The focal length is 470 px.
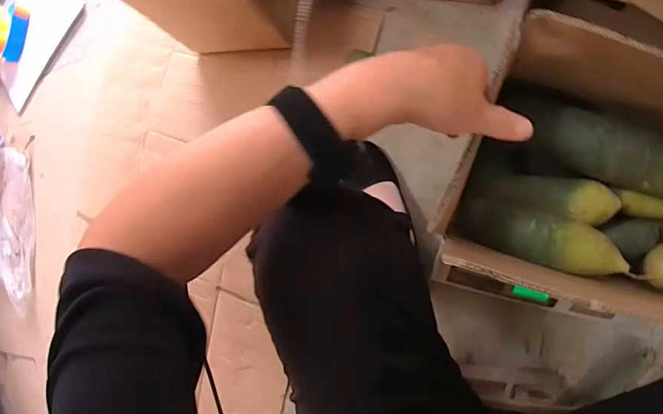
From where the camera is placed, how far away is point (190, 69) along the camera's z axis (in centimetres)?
86.4

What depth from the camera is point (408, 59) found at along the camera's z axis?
280mm

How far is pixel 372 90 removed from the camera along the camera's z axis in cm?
26.1

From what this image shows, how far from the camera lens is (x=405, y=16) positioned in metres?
0.761

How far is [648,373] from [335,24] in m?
0.845

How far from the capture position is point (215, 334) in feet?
2.818

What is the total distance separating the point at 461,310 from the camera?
0.750 metres

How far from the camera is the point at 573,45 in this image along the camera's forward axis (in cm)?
35.4

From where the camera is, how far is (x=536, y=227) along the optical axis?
0.439 meters

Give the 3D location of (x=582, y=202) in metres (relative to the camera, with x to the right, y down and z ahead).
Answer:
(0.268, 0.003, 0.457)

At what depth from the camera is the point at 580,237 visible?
0.422 metres

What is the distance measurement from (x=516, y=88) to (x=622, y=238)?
22.4 centimetres

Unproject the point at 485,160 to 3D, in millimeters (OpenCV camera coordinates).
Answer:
(185, -54, 542)

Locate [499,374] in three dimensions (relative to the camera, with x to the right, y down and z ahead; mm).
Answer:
(262, 290, 714)
